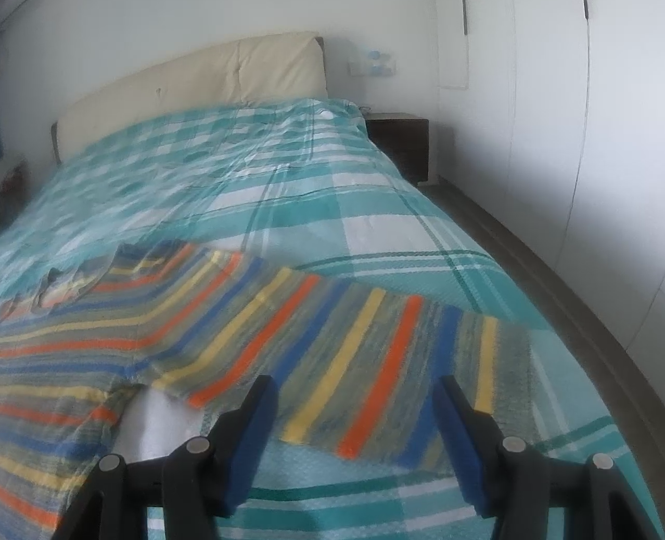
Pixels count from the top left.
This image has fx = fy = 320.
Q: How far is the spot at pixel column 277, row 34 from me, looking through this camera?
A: 126.8 centimeters
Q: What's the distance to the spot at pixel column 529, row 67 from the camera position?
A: 78.5 centimeters
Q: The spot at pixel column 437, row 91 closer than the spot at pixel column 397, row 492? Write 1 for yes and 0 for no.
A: 0
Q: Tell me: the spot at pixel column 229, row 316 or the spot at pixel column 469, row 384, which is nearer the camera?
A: the spot at pixel column 469, row 384
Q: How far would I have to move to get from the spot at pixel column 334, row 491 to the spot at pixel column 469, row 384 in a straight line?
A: 9.2 centimeters
